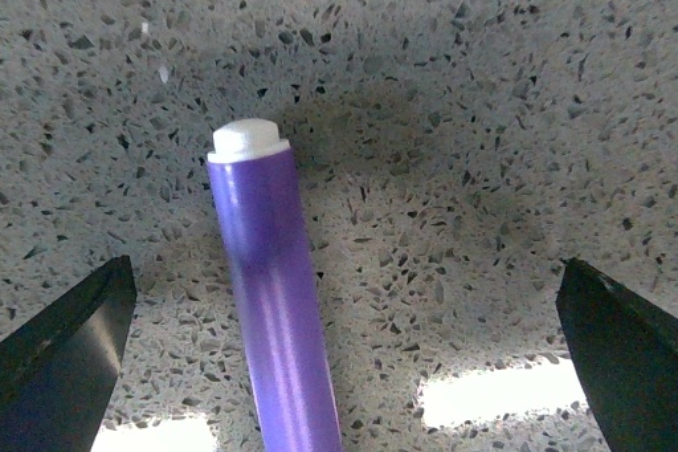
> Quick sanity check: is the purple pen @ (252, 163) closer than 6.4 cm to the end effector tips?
Yes
